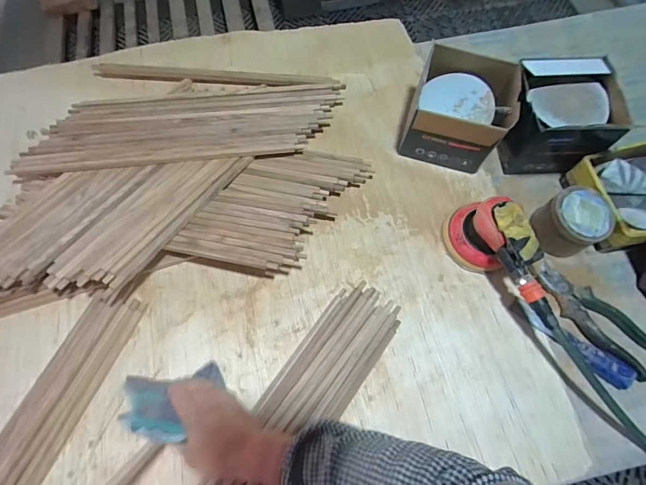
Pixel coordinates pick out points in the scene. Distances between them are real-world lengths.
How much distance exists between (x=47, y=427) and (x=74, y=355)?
84 mm

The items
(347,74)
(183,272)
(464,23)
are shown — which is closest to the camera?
(183,272)

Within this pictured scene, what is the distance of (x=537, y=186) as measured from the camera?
0.641 meters

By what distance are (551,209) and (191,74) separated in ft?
2.060

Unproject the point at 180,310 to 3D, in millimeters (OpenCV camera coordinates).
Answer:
(-199, 94, 534)

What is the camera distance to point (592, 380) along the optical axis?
1.501 feet

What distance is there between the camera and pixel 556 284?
0.540 metres

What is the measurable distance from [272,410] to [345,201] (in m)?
0.314

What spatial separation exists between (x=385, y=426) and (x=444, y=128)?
1.335 feet

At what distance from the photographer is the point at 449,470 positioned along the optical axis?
29.9cm

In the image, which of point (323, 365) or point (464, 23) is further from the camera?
point (464, 23)

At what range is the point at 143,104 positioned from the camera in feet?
2.043

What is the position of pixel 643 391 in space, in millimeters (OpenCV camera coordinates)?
(405, 188, 484)

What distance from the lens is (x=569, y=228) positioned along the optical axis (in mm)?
514

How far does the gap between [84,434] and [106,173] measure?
1.154 ft

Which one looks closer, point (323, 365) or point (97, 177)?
point (323, 365)

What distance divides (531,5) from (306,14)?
3.294 ft

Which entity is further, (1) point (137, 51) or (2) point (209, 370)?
(1) point (137, 51)

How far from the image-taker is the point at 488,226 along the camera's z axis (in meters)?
0.504

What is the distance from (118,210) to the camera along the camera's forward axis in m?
0.539

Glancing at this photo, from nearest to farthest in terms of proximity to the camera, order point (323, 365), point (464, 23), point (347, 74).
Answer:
point (323, 365) < point (347, 74) < point (464, 23)

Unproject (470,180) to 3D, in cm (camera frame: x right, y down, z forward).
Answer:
(23.5, -9.8, 61.2)

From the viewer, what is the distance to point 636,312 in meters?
0.524
